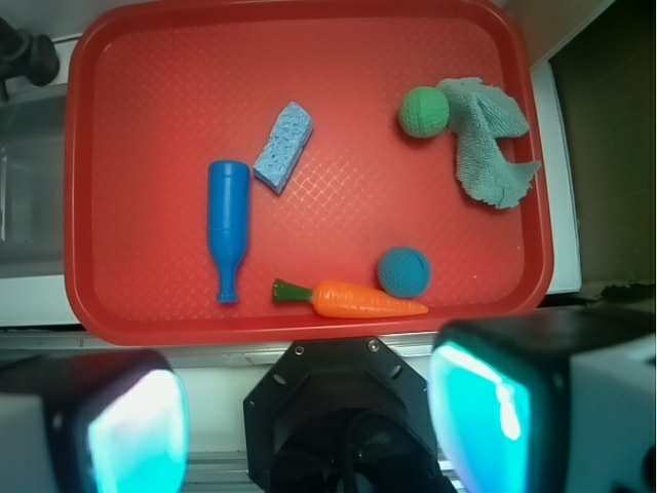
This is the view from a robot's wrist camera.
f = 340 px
The spot at 542,105 sits 11.7 inches from the camera.
The picture puts the spot at 198,292 at a depth of 11.1 inches.
The spot at 564,253 is at a depth of 11.5 inches.
The depth of the spot at 504,234 is 11.3 inches.
The actual distance between the spot at 542,105 and the spot at 504,234 is close to 5.2 inches.
In camera coordinates, the spot at 479,214 has a depth of 11.4 inches.
The spot at 508,274 appears at a camera distance of 11.3 inches.
